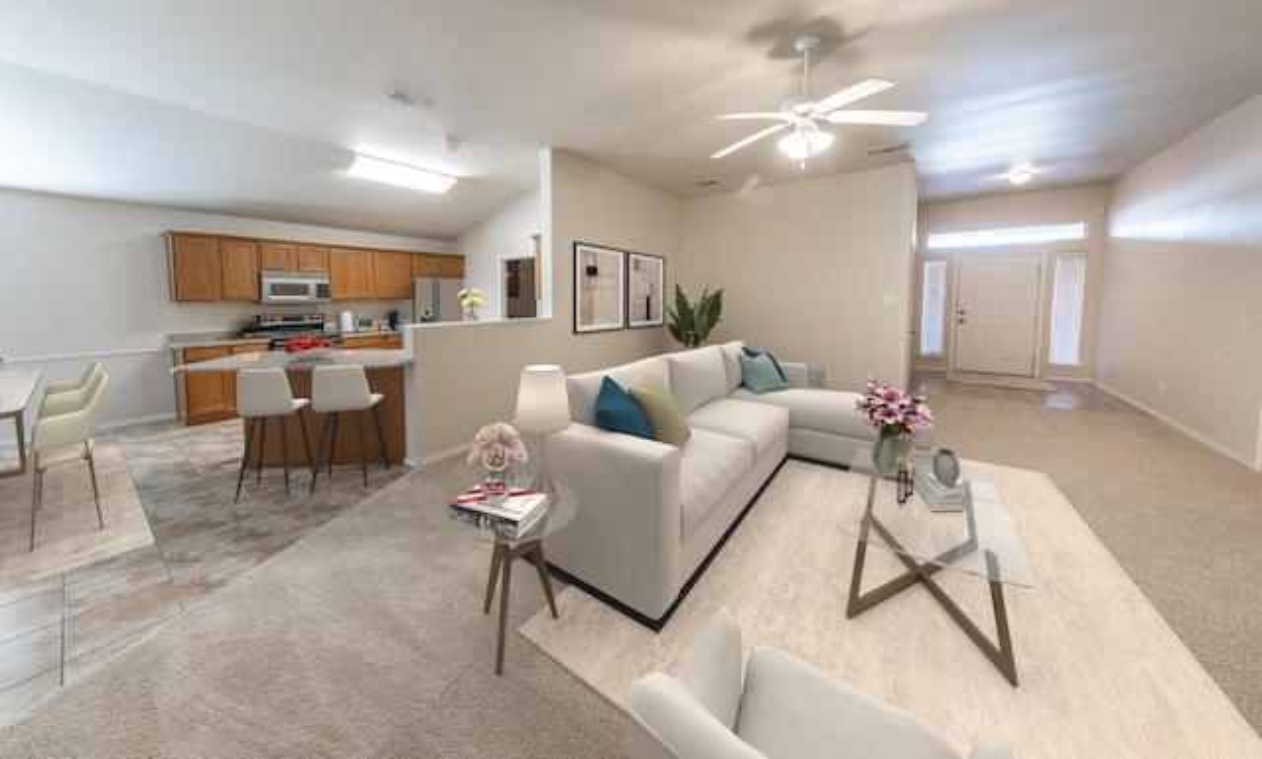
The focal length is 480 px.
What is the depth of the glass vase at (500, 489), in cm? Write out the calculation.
Edges: (500, 468), (500, 508)
Physical size ≈ 15.3 cm
Apparent size = 508 - 468 = 40 px
Depth = focal length * physical size / apparent size = 480 * 15.3 / 40 = 183.6 cm
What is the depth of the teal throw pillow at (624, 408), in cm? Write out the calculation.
Edges: (609, 376), (609, 432)
Physical size ≈ 27.5 cm
Apparent size = 432 - 376 = 56 px
Depth = focal length * physical size / apparent size = 480 * 27.5 / 56 = 235.7 cm
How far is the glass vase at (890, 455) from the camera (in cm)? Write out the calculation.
Edges: (889, 434), (889, 478)
Physical size ≈ 21.4 cm
Apparent size = 478 - 434 = 44 px
Depth = focal length * physical size / apparent size = 480 * 21.4 / 44 = 233.5 cm
